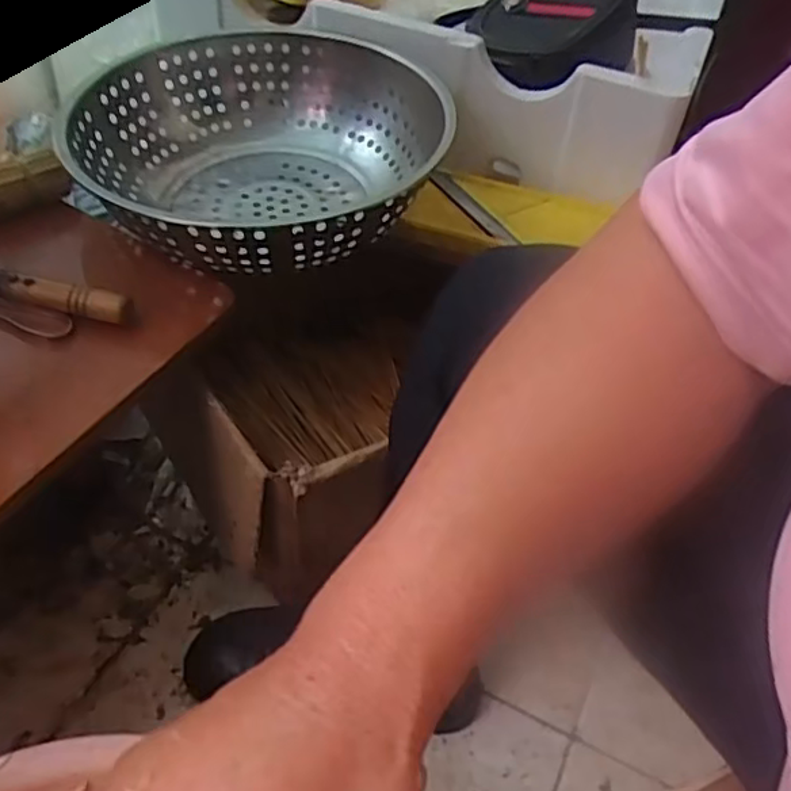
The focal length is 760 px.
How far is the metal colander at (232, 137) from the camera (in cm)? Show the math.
Edges: (53, 139), (454, 139)
Actual size ≈ 36.0 cm
Size in the image = 454 − 53 = 401 px
Depth = focal length × actual size / size in the image = 760 × 36.0 / 401 = 68.2 cm
